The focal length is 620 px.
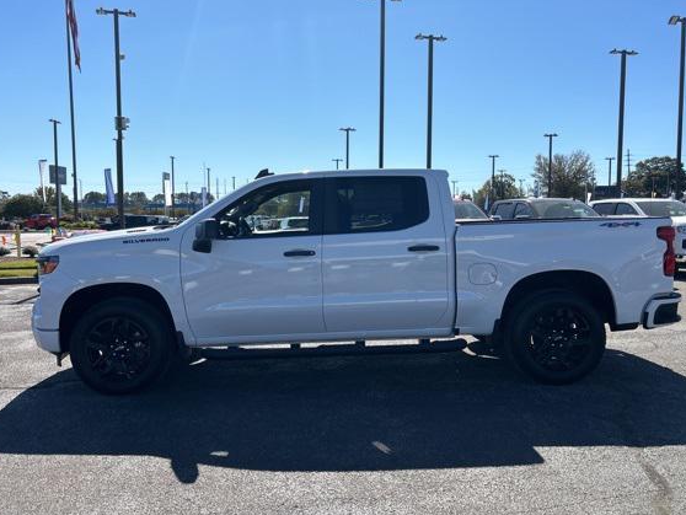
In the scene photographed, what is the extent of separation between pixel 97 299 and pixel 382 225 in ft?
8.89

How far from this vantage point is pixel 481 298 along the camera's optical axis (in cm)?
562

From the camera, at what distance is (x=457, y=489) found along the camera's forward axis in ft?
12.4

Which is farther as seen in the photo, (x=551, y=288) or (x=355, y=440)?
(x=551, y=288)

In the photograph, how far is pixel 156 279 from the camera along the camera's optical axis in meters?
5.45

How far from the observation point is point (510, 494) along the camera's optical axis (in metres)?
3.71

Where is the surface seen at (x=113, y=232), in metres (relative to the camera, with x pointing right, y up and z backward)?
(-2.18, 0.23, -5.88)

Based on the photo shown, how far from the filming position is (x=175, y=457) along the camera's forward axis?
4.31 metres

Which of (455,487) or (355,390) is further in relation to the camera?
(355,390)

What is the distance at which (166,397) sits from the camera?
18.4ft

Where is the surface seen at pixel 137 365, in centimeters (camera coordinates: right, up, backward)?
(-186, -98, -559)

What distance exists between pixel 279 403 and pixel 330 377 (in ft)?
2.99

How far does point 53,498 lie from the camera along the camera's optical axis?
3735 millimetres

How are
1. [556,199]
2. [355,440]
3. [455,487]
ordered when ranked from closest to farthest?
[455,487], [355,440], [556,199]

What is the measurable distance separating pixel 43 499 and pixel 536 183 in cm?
7311

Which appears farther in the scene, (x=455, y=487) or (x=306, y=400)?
(x=306, y=400)

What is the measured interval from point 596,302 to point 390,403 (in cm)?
230

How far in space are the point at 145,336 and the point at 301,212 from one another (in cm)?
179

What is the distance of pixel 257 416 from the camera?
5.11m

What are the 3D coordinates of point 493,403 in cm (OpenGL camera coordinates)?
(129, -125, -534)

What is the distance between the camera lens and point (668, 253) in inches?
227

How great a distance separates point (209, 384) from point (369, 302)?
184cm

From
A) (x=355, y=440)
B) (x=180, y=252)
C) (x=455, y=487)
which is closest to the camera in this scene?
(x=455, y=487)
